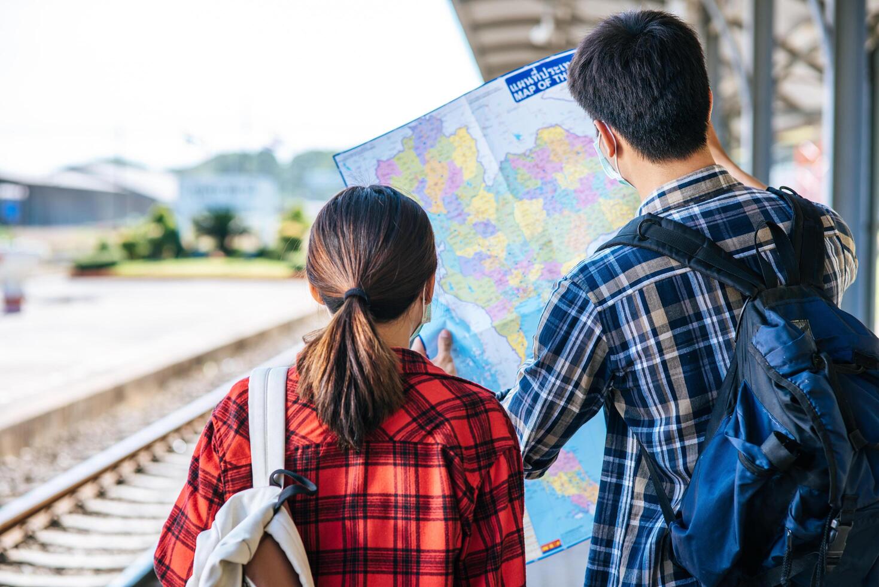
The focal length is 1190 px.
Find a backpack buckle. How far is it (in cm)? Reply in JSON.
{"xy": [837, 542], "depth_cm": 151.9}
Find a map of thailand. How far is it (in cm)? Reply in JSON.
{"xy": [508, 245], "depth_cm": 216.3}
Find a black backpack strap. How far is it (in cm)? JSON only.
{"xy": [688, 251], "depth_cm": 165.5}
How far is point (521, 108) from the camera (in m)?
2.165
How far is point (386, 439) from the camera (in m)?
1.654
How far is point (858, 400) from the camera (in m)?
1.528
